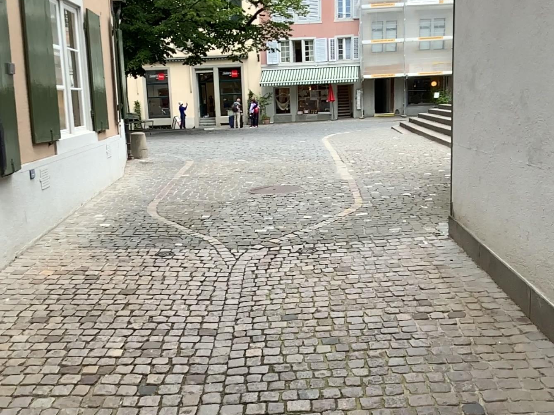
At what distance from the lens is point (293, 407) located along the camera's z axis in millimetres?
2876

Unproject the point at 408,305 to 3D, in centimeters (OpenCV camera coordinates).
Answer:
(79, 59, 400)

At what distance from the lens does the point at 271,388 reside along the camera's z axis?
121 inches

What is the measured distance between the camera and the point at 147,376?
10.7 feet

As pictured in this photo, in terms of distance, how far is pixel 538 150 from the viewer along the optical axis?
3346mm

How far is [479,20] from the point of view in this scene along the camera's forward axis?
4386mm

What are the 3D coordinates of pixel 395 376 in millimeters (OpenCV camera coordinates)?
(553, 788, 3090)

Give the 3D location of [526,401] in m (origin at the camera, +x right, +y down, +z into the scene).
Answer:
(1.04, 0.81, 2.79)

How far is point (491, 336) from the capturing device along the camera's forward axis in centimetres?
345

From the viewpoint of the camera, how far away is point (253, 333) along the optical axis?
3743mm

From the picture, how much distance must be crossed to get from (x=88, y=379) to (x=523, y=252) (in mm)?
2375

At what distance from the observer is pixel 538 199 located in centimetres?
337

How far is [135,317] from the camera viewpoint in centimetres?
405
